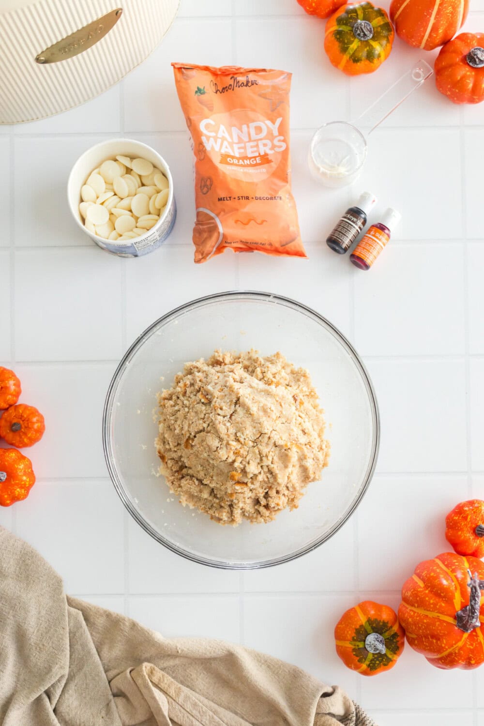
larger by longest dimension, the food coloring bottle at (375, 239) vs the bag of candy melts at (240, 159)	bag of candy melts
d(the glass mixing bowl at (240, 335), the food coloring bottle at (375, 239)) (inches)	6
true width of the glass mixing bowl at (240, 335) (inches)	10
